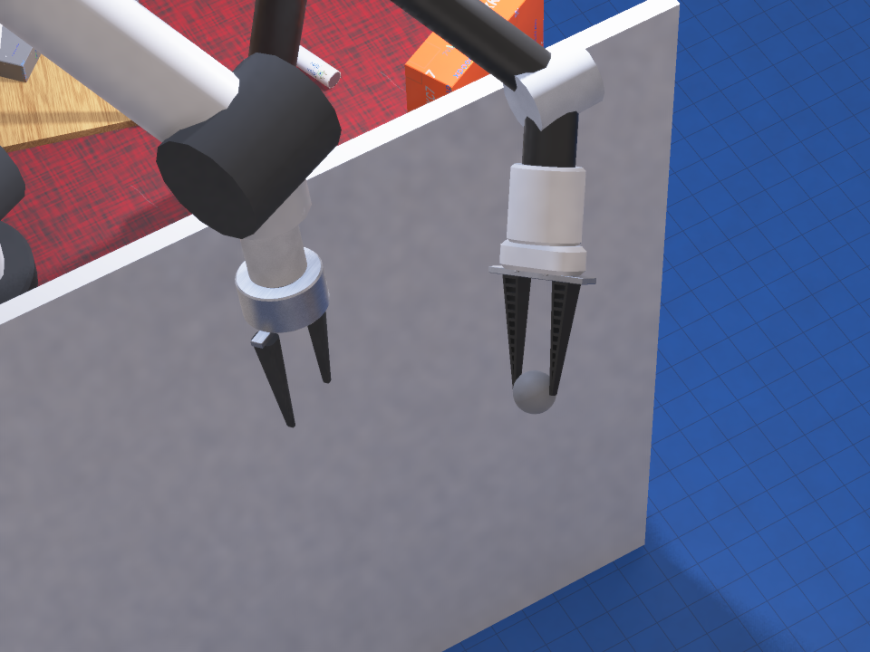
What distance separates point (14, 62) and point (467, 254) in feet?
1.833

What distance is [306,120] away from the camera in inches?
97.27

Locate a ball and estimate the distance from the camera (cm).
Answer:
(533, 392), 261.5 cm

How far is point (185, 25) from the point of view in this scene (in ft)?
10.498

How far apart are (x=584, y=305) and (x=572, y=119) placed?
0.573 m

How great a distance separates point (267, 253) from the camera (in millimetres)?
2540

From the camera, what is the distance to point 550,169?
2.581m

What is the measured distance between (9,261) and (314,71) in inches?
15.82

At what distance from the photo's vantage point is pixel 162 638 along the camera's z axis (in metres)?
3.193

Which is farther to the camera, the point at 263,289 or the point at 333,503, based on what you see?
the point at 333,503

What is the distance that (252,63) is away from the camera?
8.173 feet

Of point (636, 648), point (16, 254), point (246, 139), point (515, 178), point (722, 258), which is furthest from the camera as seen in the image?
point (722, 258)

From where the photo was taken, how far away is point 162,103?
2.449 m

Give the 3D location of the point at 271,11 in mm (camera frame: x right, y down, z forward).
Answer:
(-152, -292, 2696)

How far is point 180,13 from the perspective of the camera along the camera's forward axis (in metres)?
3.211

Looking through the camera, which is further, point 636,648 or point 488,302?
point 636,648

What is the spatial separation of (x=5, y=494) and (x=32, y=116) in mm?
489

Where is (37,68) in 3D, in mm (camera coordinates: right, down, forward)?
(-431, -280, 3157)
